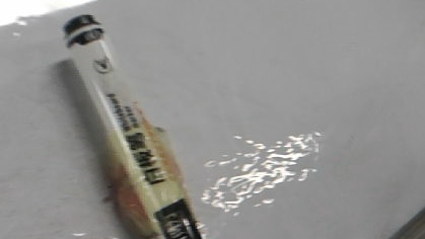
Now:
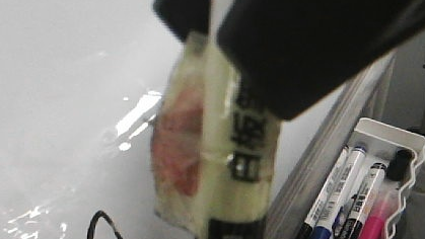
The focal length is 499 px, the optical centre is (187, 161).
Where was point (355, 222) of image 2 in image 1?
out of view
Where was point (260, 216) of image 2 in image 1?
moved
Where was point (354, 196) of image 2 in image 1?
out of view
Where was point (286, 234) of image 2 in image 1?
out of view
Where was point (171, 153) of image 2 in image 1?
moved
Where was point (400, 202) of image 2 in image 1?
out of view
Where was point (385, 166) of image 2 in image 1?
out of view
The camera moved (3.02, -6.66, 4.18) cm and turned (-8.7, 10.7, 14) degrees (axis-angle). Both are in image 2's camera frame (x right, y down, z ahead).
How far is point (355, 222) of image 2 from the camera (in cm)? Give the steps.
In image 1: out of view, so can't triangulate
Depth by eye ≈ 44.4 cm
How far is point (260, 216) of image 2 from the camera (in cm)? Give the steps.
In image 1: it moved, so can't triangulate
Depth by eye ≈ 9.3 cm
